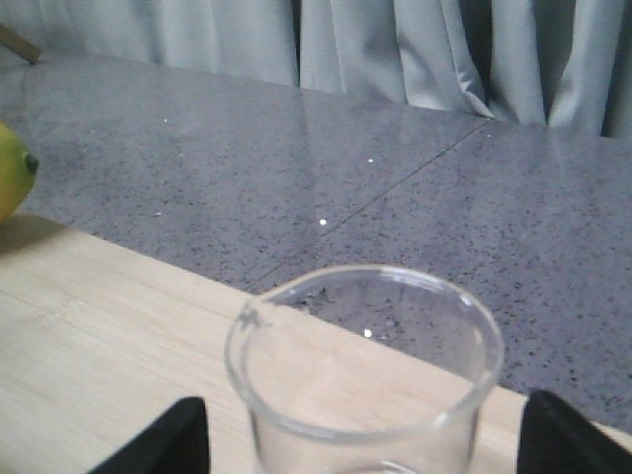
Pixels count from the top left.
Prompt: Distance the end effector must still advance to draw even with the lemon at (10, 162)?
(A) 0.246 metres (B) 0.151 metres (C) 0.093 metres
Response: (B) 0.151 metres

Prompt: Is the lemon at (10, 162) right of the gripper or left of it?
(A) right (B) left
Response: (B) left

